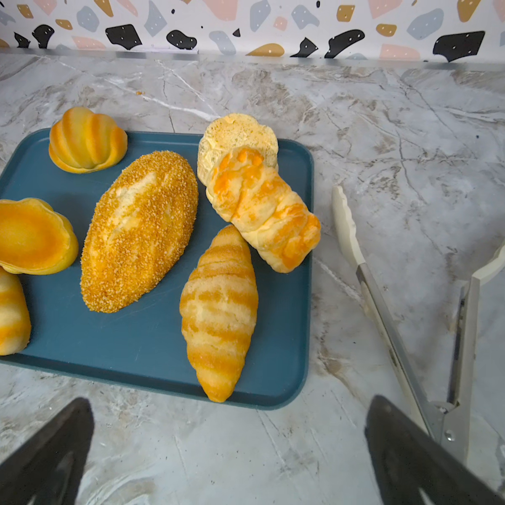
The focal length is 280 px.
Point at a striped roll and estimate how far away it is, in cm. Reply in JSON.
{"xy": [219, 310], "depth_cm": 22.3}
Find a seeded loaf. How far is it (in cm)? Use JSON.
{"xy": [140, 232], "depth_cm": 24.5}
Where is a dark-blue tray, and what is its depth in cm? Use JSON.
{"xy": [138, 349], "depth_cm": 26.4}
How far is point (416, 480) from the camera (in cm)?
7.1
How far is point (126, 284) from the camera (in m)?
0.252
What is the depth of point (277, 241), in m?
0.238
